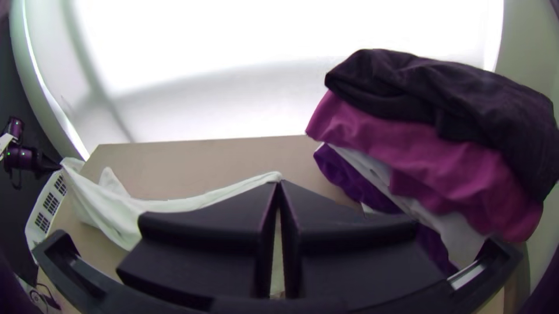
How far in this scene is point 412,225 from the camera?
3.7 cm

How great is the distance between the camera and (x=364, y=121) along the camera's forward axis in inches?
7.93

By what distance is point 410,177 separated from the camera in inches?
6.24

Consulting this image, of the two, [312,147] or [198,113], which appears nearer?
[312,147]

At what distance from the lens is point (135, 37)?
1.266 ft

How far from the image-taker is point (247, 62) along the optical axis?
0.441 metres

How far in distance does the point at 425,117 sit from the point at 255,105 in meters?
0.417

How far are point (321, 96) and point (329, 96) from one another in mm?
236

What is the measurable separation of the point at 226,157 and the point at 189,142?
0.142 m

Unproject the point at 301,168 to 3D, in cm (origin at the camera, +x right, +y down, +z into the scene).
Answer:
(4.1, 6.8, 37.8)

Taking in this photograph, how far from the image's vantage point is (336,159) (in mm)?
274

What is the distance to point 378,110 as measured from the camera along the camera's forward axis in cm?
19.1

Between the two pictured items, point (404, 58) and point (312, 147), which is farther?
point (312, 147)

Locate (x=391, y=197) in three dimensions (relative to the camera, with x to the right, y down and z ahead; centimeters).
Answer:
(12.9, 7.5, 19.7)

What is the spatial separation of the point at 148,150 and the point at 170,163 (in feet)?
0.428

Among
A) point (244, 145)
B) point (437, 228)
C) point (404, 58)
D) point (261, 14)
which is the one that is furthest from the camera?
point (244, 145)

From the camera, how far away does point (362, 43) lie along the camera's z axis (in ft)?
1.276
